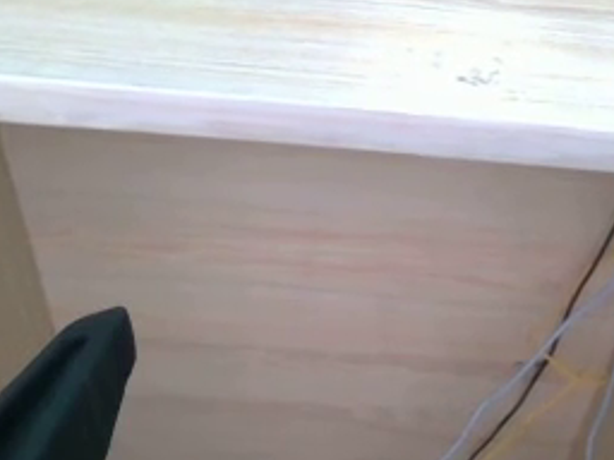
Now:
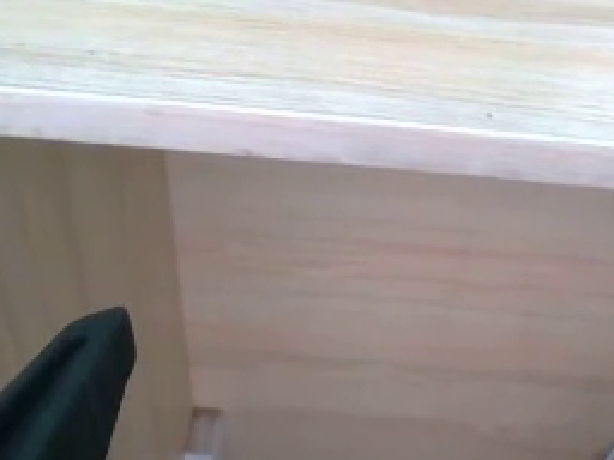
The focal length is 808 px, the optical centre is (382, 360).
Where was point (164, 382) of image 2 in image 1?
[12, 360]
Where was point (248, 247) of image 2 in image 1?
[96, 228]
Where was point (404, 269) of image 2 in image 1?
[253, 250]
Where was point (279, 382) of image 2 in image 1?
[150, 364]
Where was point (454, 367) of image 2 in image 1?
[320, 350]
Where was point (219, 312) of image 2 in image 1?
[79, 294]
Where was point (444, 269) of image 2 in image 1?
[294, 250]
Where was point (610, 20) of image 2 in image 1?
out of view
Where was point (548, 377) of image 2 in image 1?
[415, 360]
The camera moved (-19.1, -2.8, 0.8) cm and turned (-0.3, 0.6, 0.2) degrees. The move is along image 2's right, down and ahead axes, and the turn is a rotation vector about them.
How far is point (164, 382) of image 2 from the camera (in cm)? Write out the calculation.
In image 1: (12, 360)
Lens distortion: small
Corrected for the turn = (12, 360) rotated by (0.3, -0.6, -0.2) degrees = (2, 357)
Disparity in x = 2 - 164 = -162 px
Pixels from centre = 2 - 382 = -380 px
Depth = (focal length * move right - pixels from centre * move ahead) / disparity = (808 * (-19.1) - (-380) * 0.8) / (-162) = (-15432.8 - (-304)) / (-162) = -15128.8 / (-162) = 93.4 cm
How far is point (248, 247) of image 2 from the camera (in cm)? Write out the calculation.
In image 1: (96, 228)
Lens distortion: small
Corrected for the turn = (96, 228) rotated by (0.3, -0.6, -0.2) degrees = (86, 224)
Disparity in x = 86 - 248 = -162 px
Pixels from centre = 86 - 382 = -296 px
Depth = (focal length * move right - pixels from centre * move ahead) / disparity = (808 * (-19.1) - (-296) * 0.8) / (-162) = (-15432.8 - (-236.8)) / (-162) = -15196 / (-162) = 93.8 cm
